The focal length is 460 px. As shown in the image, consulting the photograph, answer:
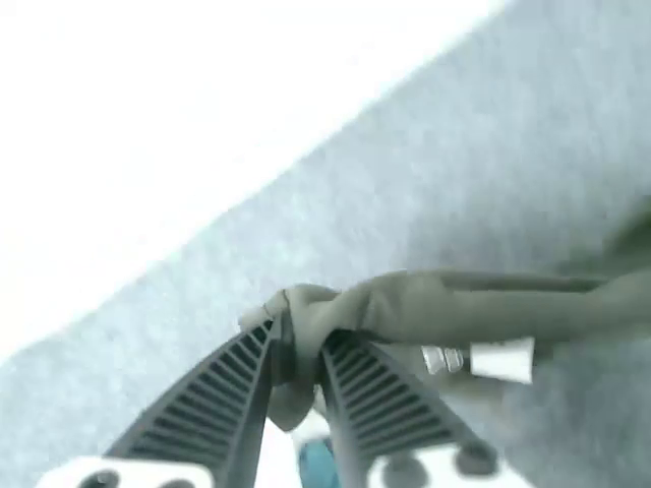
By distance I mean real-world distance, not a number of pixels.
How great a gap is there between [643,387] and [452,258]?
15.7 cm

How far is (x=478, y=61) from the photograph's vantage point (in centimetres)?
45.5

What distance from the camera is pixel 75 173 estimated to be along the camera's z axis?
422 millimetres

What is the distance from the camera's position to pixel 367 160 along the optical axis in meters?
0.47

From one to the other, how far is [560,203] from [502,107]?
11.2cm

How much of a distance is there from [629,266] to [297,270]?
0.27m

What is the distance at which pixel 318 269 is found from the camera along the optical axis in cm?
43.9

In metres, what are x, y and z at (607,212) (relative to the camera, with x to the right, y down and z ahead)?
(0.216, -0.025, 0.351)

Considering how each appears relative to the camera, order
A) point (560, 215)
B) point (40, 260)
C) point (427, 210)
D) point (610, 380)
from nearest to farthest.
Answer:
point (610, 380), point (560, 215), point (427, 210), point (40, 260)

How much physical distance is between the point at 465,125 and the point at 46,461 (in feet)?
1.80

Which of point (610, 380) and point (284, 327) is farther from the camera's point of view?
point (610, 380)

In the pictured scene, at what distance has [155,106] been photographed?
1.338 feet

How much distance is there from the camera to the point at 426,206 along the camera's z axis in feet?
1.37

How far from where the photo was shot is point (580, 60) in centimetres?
40.9

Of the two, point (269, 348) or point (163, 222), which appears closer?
point (269, 348)

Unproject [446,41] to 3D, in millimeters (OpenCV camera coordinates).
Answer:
(127, -213, 482)

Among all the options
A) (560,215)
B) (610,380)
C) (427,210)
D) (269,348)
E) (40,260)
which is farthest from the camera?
(40,260)

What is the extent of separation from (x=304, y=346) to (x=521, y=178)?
33.2 centimetres

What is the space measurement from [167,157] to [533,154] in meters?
0.34

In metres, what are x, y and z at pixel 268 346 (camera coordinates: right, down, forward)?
(-0.014, 0.025, 0.113)

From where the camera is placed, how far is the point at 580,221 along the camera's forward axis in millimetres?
357

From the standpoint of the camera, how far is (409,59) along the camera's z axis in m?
0.49

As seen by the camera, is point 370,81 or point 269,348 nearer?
point 269,348
